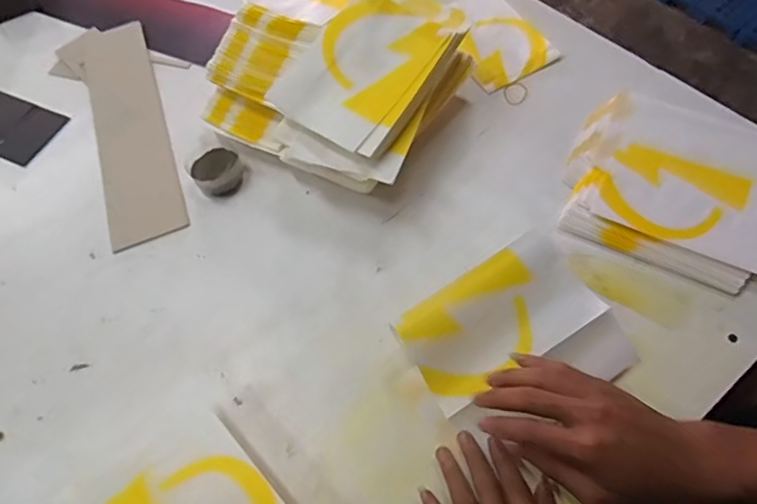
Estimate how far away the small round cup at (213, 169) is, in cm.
64.9
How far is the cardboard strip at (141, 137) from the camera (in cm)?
73.2
